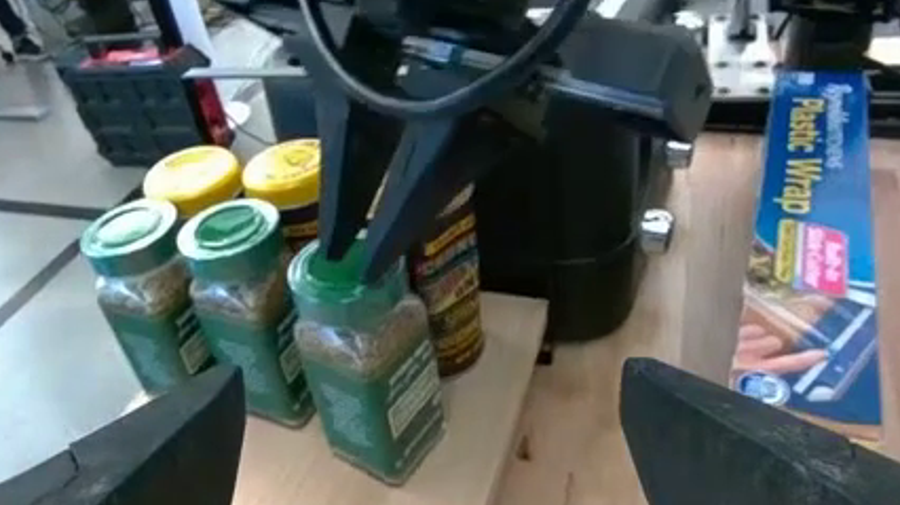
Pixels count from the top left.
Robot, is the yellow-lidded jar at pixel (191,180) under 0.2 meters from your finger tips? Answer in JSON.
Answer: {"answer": false}
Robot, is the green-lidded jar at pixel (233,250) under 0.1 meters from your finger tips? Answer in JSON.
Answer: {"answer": false}
